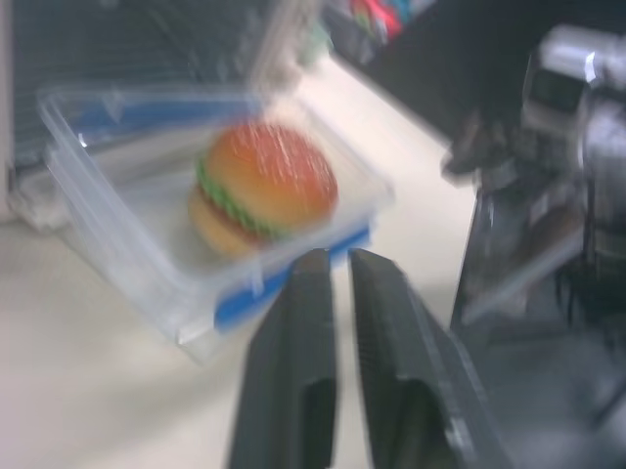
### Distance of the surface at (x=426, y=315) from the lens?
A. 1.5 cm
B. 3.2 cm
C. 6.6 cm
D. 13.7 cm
C

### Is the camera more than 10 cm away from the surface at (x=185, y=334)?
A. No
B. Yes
B

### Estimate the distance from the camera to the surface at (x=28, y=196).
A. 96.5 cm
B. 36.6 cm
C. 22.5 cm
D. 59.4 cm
C

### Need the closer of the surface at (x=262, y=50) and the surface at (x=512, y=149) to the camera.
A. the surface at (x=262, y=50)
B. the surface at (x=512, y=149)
B

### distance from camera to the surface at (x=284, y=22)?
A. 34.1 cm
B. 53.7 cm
A

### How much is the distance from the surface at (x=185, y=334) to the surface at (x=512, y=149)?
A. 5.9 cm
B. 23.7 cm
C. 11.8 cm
B

